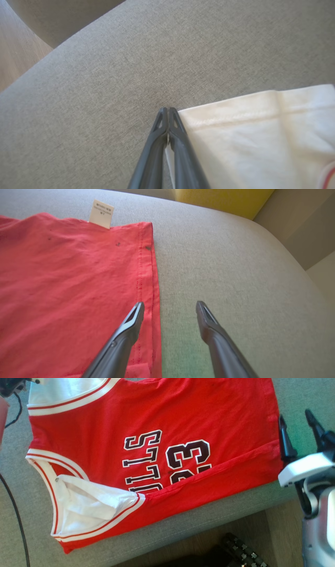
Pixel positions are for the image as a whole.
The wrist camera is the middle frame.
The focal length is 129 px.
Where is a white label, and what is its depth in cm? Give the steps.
Location: (102, 214)
Edge pixels: (98, 225), (104, 203)
Span in pixels = √((104 − 98)² + (225 − 203)²) = 23 px
True span ≈ 2.8 cm
Depth = focal length × true span / span in pixels = 129 × 2.8 / 23 = 15.7 cm
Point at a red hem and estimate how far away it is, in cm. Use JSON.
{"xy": [146, 268], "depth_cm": 15.1}
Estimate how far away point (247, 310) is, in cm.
16.5
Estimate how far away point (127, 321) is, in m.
0.084
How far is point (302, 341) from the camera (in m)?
0.162
